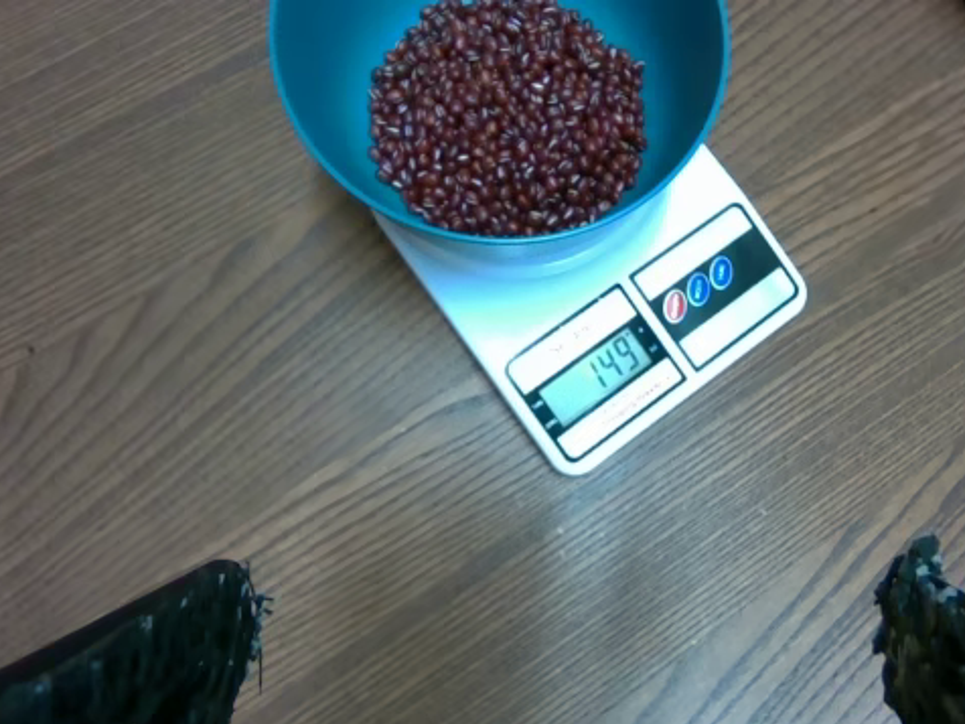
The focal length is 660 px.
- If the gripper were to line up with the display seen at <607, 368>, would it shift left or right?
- The answer is right.
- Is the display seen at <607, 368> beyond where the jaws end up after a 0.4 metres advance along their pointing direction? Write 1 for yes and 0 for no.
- 0
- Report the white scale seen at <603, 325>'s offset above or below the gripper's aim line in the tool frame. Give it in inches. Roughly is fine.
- Go 2 inches down.
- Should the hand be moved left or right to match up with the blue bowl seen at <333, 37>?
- Left, no doubt.
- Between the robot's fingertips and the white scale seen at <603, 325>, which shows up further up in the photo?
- The white scale seen at <603, 325> is further up in the photo.
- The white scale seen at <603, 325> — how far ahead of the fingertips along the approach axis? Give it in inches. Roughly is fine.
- 8 inches ahead.
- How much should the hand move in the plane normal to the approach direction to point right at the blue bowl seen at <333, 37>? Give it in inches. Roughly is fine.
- You'd move 4 inches left and 3 inches up.
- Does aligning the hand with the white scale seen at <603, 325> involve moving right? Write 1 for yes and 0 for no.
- 1
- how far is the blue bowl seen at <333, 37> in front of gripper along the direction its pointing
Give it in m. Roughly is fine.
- 0.22 metres along the approach axis.
